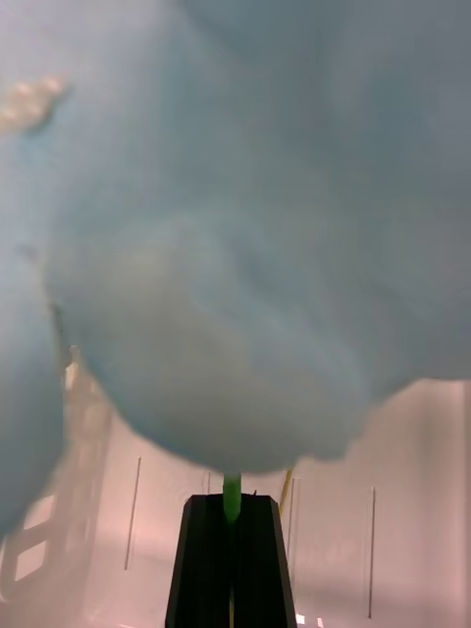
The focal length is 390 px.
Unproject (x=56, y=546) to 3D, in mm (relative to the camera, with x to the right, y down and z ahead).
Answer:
(-108, 141, 231)

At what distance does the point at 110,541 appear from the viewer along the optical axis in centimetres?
26.4

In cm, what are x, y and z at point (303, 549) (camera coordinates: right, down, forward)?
(4.5, 15.2, 24.5)

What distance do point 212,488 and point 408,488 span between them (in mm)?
127

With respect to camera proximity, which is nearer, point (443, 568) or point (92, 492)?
point (443, 568)

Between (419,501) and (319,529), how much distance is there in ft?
0.21

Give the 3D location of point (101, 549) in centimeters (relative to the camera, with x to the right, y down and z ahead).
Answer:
(-9.1, 16.2, 26.3)

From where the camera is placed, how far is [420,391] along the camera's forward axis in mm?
250

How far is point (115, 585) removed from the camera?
25.7 centimetres

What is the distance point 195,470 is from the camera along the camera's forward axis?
266 millimetres

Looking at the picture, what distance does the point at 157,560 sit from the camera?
0.26m

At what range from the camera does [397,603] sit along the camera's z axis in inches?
9.03

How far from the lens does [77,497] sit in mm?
249

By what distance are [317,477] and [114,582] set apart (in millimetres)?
155

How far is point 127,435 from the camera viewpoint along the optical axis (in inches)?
10.98

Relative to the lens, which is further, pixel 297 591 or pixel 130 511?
pixel 130 511

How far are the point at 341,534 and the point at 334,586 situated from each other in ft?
0.10

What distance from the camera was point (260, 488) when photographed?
0.26 meters

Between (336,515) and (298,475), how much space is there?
1.30 inches

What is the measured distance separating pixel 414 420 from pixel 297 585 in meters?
0.13
